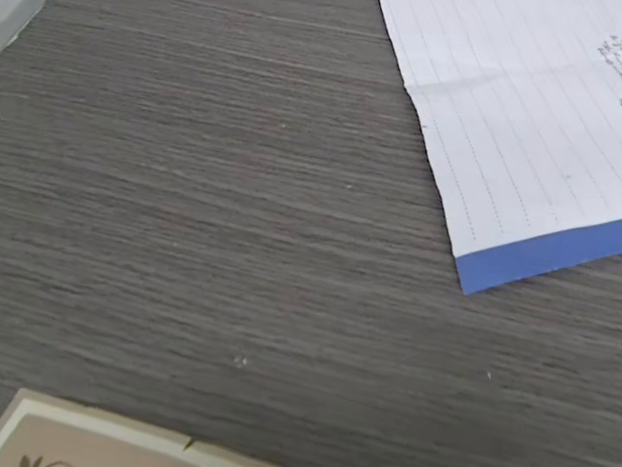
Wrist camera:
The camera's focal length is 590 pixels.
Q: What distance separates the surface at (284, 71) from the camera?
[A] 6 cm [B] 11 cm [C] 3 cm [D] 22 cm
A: [D] 22 cm
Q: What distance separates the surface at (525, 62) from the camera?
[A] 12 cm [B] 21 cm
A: [B] 21 cm
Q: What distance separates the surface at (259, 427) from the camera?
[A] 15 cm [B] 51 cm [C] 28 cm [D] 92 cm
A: [A] 15 cm
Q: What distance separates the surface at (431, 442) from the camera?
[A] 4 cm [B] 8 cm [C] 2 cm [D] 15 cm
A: [D] 15 cm
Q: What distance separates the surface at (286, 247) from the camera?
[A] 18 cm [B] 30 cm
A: [A] 18 cm
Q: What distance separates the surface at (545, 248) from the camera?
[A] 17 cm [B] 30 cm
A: [A] 17 cm
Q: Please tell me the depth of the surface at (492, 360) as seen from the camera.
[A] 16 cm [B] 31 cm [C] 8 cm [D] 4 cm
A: [A] 16 cm
